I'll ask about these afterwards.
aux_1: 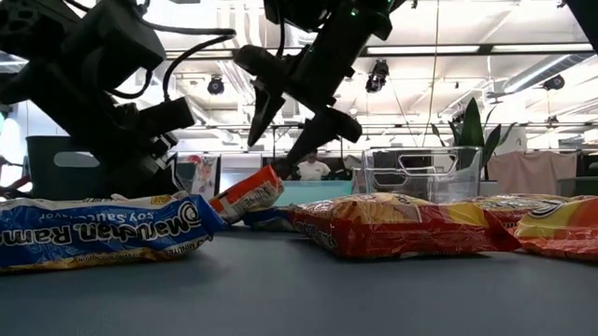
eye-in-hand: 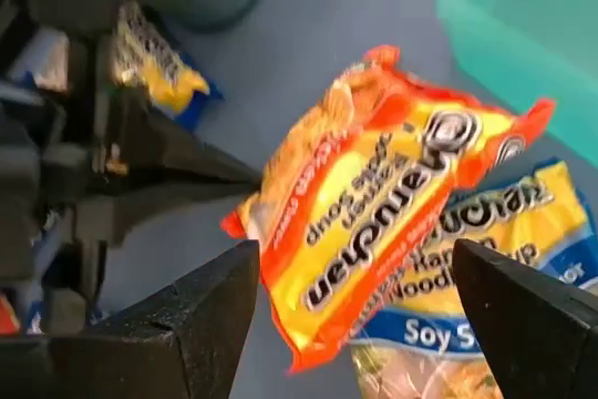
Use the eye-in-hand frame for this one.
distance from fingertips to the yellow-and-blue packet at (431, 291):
2.5 inches
